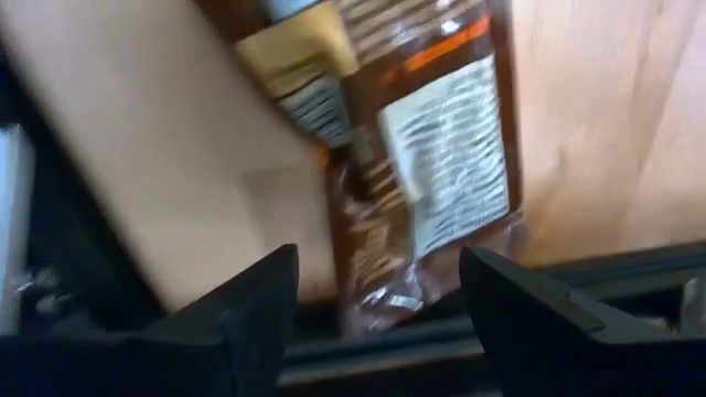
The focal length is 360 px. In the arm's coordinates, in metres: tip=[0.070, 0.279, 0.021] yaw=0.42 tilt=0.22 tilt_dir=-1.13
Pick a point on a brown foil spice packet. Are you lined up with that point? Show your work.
Brown foil spice packet: pixel (425, 199)
Going straight down, the gripper lands at: (384, 240)
Offset right in the picture ≈ 0.012 m
Offset up in the picture ≈ 0.015 m
Picture right, in the arm's axes = (cos(yaw), sin(yaw)) = (cos(0.42), sin(0.42)) = (0.913, 0.408)
Picture up, in the arm's axes = (-sin(yaw), cos(yaw)) = (-0.408, 0.913)
Move = offset right · picture right + offset up · picture up = 0.012 · (0.913, 0.408) + 0.015 · (-0.408, 0.913) = (0.005, 0.019) m
New position = tip + move = (0.070, 0.279) + (0.005, 0.019) = (0.075, 0.298) m
Length of the move = √(0.005² + 0.019²) = 0.01965 m
Lined up (within 0.02 m)? 0.01965 < 0.02, so yes
